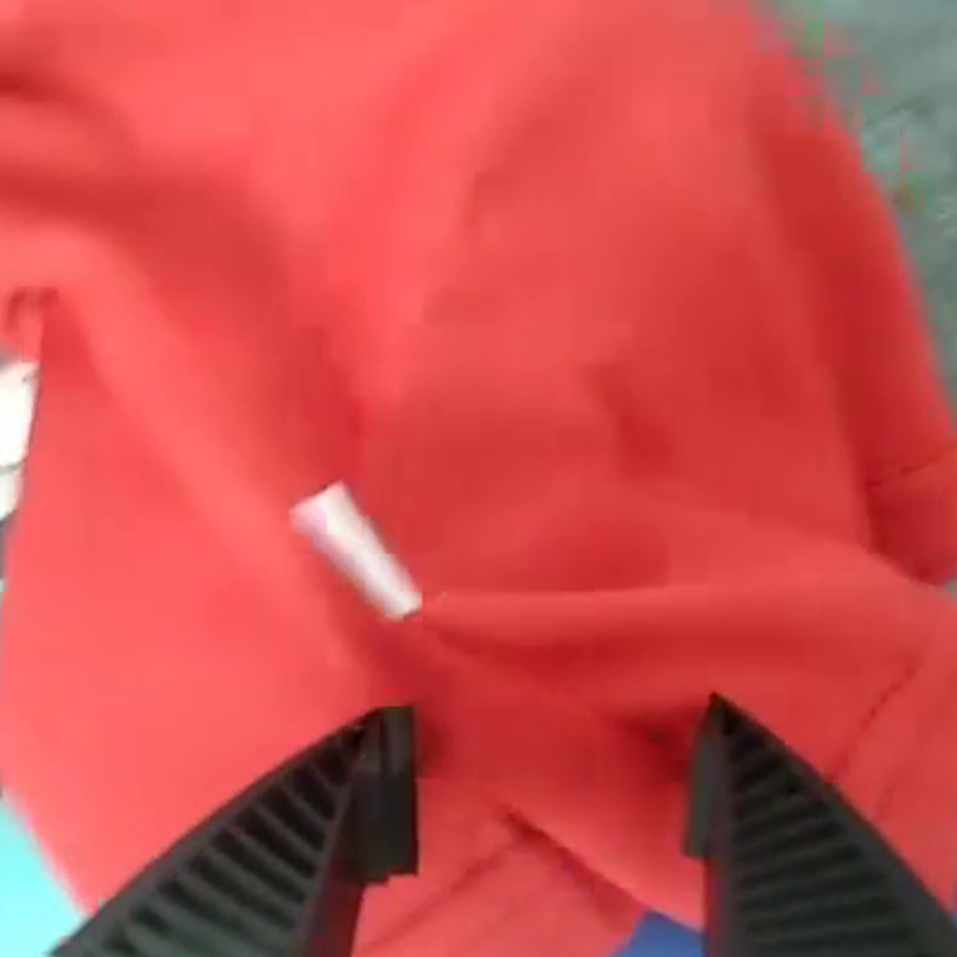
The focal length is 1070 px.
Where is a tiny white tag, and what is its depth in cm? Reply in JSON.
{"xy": [328, 516], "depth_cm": 11.9}
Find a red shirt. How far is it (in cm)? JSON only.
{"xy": [531, 261], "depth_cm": 13.2}
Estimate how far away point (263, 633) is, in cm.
12.2
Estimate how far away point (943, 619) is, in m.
0.14
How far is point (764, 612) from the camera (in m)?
0.13
